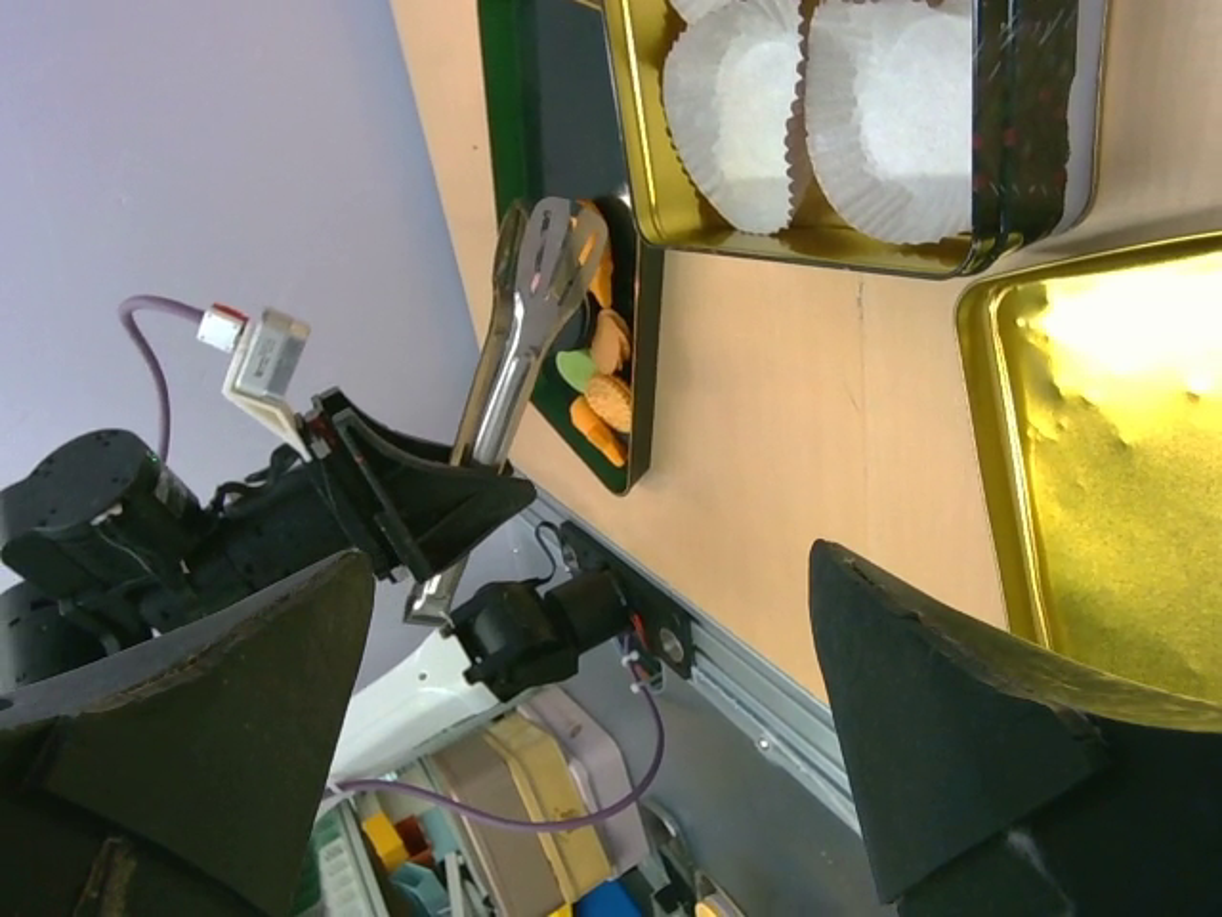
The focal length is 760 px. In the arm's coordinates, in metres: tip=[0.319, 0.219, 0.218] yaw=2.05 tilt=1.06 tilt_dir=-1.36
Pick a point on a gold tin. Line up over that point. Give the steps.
Gold tin: at (1093, 354)
Where the gripper would land: (1140, 335)
Gap right in the image ≈ -0.011 m
Gap up in the image ≈ -0.012 m
Image right, in the arm's axes = (cos(yaw), sin(yaw)) = (cos(2.05), sin(2.05)) = (-0.461, 0.887)
Image up, in the arm's axes = (-sin(yaw), cos(yaw)) = (-0.887, -0.461)
Move = gap right * image right + gap up * image up = -0.011 * (-0.461, 0.887) + (-0.012) * (-0.887, -0.461) = (0.016, -0.004) m
New position = tip + move = (0.319, 0.219) + (0.016, -0.004) = (0.335, 0.215) m
Distance to move = sqrt(0.016^2 + (-0.004)^2) = 0.016 m
Lined up to begin with (within 0.02 m)? 0.016 < 0.02, so yes
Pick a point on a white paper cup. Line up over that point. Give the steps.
White paper cup: at (888, 62)
Where the gripper would land: (1140, 335)
Gap right in the image ≈ -0.102 m
Gap up in the image ≈ 0.061 m
Image right, in the arm's axes = (cos(yaw), sin(yaw)) = (cos(2.05), sin(2.05)) = (-0.461, 0.887)
Image up, in the arm's axes = (-sin(yaw), cos(yaw)) = (-0.887, -0.461)
Move = gap right * image right + gap up * image up = -0.102 * (-0.461, 0.887) + 0.061 * (-0.887, -0.461) = (-0.007, -0.119) m
New position = tip + move = (0.319, 0.219) + (-0.007, -0.119) = (0.312, 0.100) m
Distance to move = sqrt((-0.007)^2 + (-0.119)^2) = 0.119 m
Lined up to begin with (within 0.02 m)? 0.119 >= 0.02, so no
